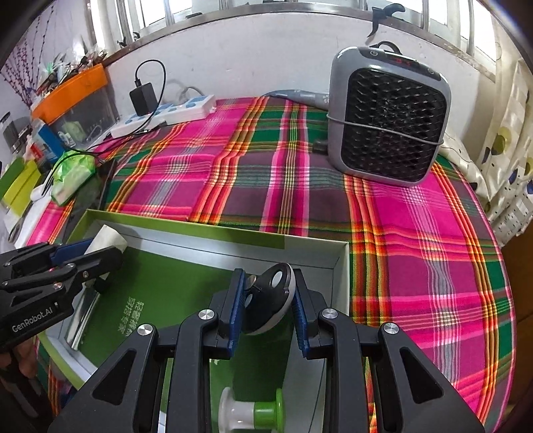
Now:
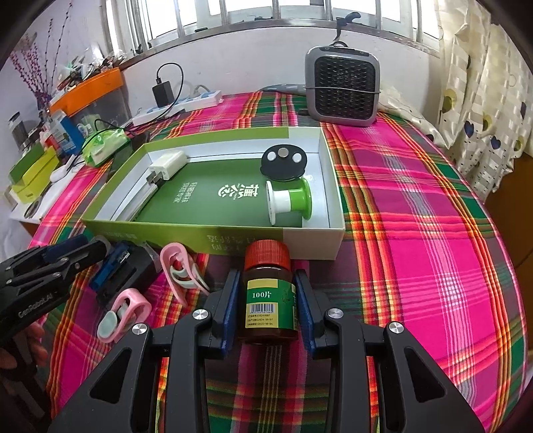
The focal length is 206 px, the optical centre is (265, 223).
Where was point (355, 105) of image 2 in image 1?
[405, 159]
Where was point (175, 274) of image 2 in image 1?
out of view
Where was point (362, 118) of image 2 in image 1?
[410, 180]
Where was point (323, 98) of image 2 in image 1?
[356, 143]
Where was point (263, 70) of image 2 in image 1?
[272, 68]
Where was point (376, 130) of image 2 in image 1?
[423, 193]
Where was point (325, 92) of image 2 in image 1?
[362, 133]
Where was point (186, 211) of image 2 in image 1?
hidden
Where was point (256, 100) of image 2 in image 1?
[257, 112]
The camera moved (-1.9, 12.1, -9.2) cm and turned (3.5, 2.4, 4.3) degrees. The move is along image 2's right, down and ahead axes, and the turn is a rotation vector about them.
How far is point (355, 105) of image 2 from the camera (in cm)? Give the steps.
Same point in image 1: (405, 159)
Lens distortion: too large to triangulate
Depth by eye ~ 25.3 cm
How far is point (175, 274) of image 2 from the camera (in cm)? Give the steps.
Same point in image 1: out of view, so can't triangulate
Depth by eye ~ 13.0 cm
